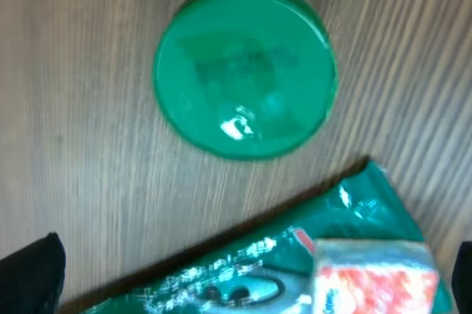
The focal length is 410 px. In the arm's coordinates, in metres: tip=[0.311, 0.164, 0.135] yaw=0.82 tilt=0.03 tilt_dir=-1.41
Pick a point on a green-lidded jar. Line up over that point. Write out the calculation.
Green-lidded jar: pixel (244, 80)
Going straight down, the gripper lands at: (262, 130)
Gap right in the image ≈ -0.006 m
Gap up in the image ≈ 0.019 m
Image right, in the arm's axes = (cos(yaw), sin(yaw)) = (cos(0.82), sin(0.82)) = (0.682, 0.731)
Image up, in the arm's axes = (-sin(yaw), cos(yaw)) = (-0.731, 0.682)
Move = gap right · image right + gap up · image up = -0.006 · (0.682, 0.731) + 0.019 · (-0.731, 0.682) = (-0.018, 0.009) m
Target = tip + move = (0.311, 0.164) + (-0.018, 0.009) = (0.293, 0.173) m
Distance to move = √((-0.018)² + 0.009²) = 0.02012 m
Lined up to begin with (within 0.02 m)? 0.02012 ≥ 0.02, so no
